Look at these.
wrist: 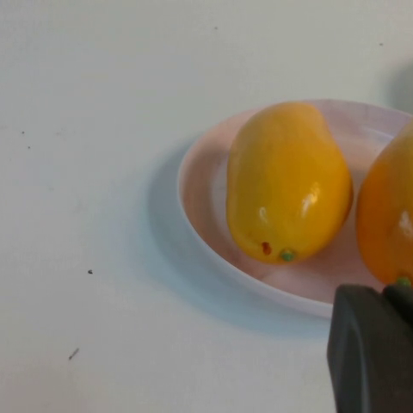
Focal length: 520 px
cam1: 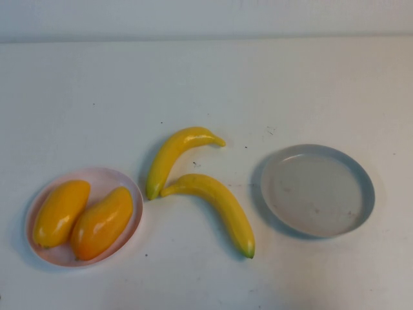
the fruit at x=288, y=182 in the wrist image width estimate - 62 millimeters
